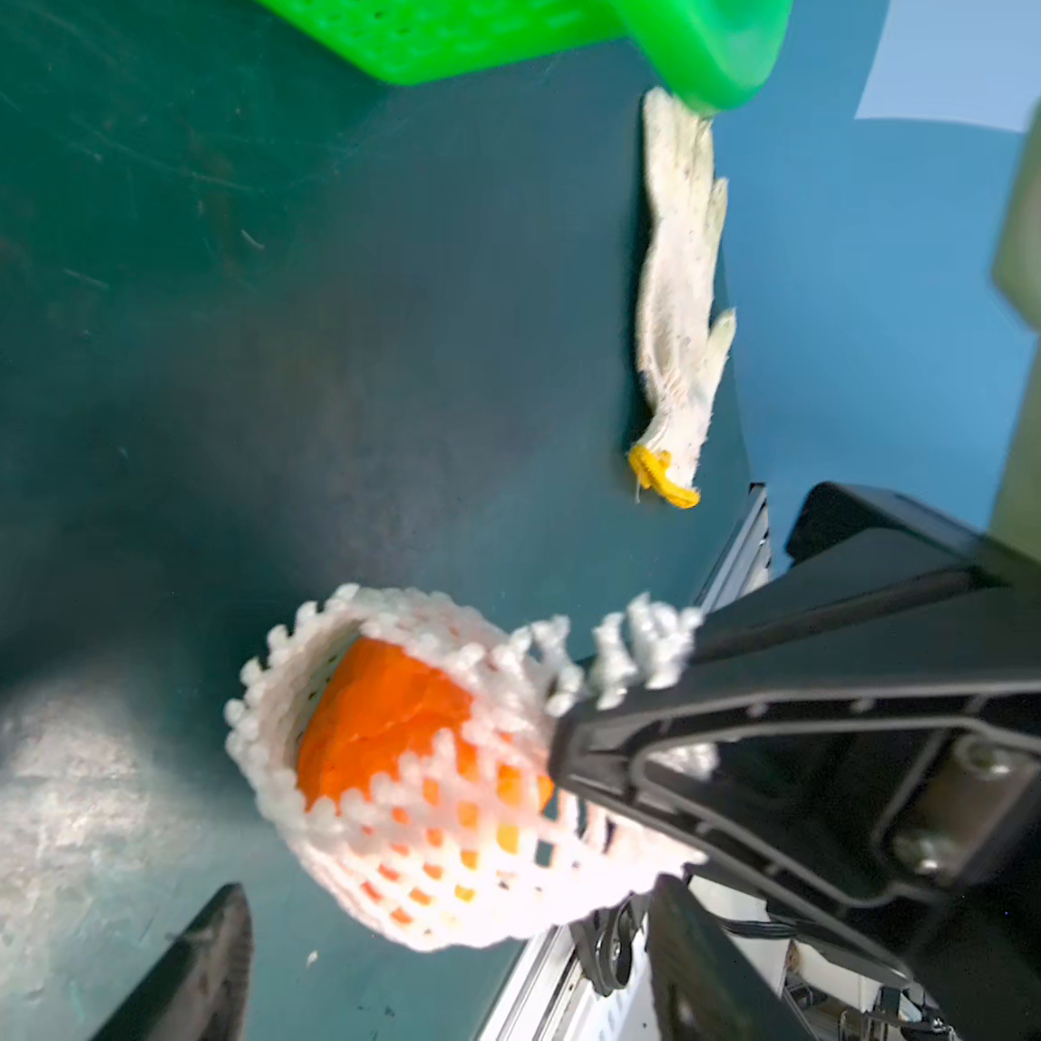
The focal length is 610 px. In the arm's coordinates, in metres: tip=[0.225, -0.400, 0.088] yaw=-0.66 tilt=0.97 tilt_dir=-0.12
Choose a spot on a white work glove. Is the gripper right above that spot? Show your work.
White work glove: at (684, 344)
Where the gripper would land: (333, 820)
Gap right in the picture ≈ 0.269 m
Gap up in the picture ≈ 0.138 m
Picture right, in the arm's axes = (cos(yaw), sin(yaw)) = (cos(-0.66), sin(-0.66)) = (0.790, -0.613)
Picture up, in the arm's axes = (-sin(yaw), cos(yaw)) = (0.613, 0.790)
Move = gap right · picture right + gap up · picture up = 0.269 · (0.790, -0.613) + 0.138 · (0.613, 0.790) = (0.297, -0.056) m
Target = tip + move = (0.225, -0.400) + (0.297, -0.056) = (0.522, -0.456) m
Length of the move = √(0.297² + (-0.056)²) = 0.302 m
Lined up (within 0.02 m)? 0.302 ≥ 0.02, so no
